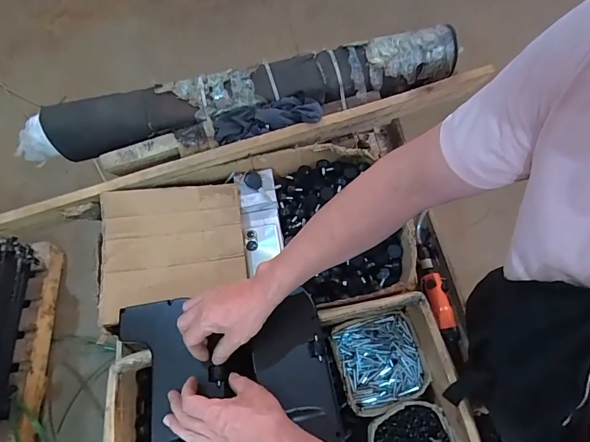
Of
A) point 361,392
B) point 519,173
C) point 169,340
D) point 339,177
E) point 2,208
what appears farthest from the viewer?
point 2,208

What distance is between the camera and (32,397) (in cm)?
133.9

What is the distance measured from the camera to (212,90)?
2.720ft

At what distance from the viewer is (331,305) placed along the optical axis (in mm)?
653

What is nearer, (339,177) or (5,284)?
(339,177)

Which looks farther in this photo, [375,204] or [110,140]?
[110,140]

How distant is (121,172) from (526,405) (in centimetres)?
84.0

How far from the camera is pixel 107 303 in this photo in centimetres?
67.2

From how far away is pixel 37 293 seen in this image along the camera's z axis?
1488 mm

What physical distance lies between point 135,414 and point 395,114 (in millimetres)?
784

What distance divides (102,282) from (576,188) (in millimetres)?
708

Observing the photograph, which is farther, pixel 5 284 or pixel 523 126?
pixel 5 284

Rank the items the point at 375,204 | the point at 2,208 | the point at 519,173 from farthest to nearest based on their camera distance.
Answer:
the point at 2,208 → the point at 375,204 → the point at 519,173

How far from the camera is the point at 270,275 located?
0.529 metres

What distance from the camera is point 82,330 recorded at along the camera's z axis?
58.38 inches

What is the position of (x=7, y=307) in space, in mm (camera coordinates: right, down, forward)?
(-1037, 312, 1370)

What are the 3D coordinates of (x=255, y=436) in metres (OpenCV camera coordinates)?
(-0.048, 0.261, 0.460)

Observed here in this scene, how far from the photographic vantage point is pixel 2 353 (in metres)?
1.326

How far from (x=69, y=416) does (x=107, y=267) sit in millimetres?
999

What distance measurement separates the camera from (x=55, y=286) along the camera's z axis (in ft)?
5.128

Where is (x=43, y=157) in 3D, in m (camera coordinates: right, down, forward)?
(-0.580, -0.146, 0.874)

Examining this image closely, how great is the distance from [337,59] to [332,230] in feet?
1.637

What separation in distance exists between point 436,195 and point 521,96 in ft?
0.491
